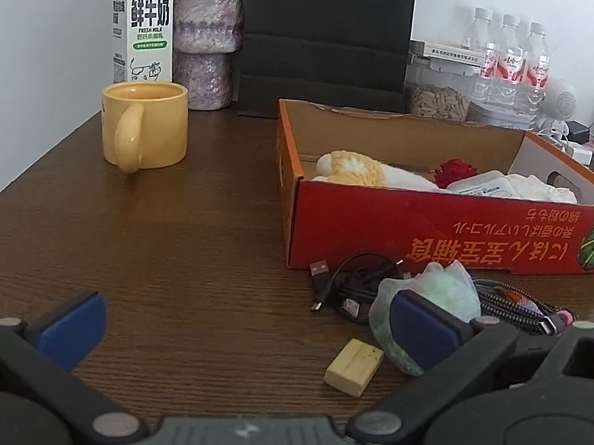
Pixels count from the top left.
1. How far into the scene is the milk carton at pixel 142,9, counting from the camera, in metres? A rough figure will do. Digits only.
0.58
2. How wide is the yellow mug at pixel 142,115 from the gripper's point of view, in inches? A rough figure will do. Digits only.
4
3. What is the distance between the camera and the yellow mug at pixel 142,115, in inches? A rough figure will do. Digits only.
17
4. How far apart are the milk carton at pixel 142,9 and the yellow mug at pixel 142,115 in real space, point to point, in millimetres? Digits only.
229
